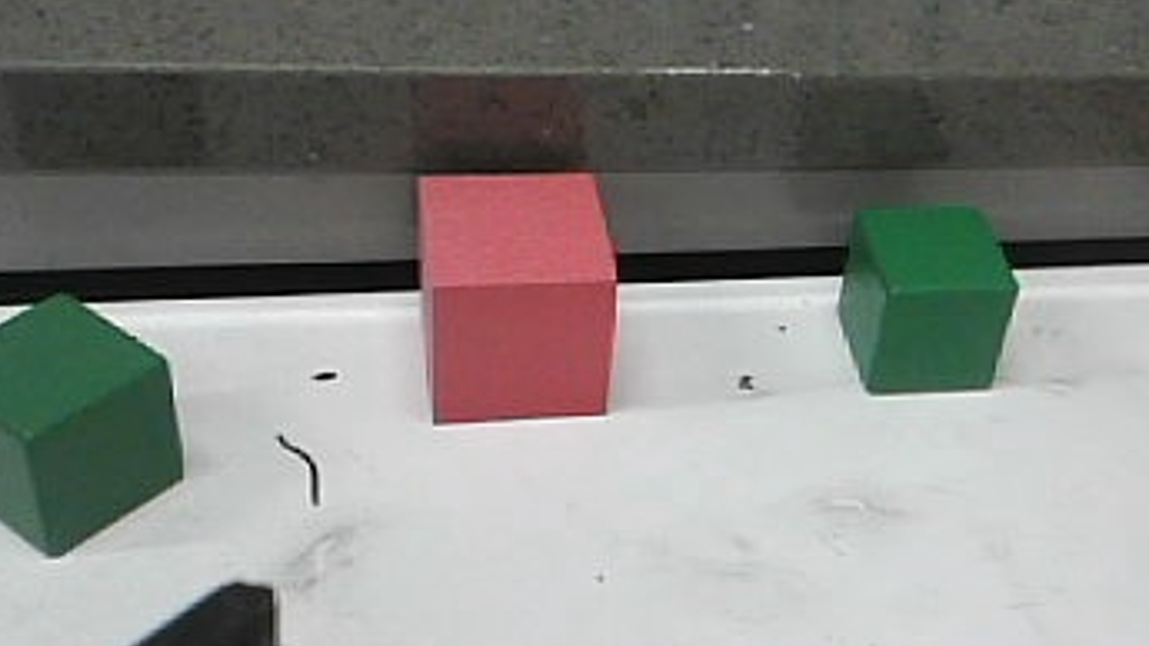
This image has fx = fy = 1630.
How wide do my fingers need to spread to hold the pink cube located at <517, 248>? About 6.0 cm
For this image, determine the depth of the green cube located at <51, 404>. About 46.7 cm
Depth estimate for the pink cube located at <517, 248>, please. About 53.1 cm
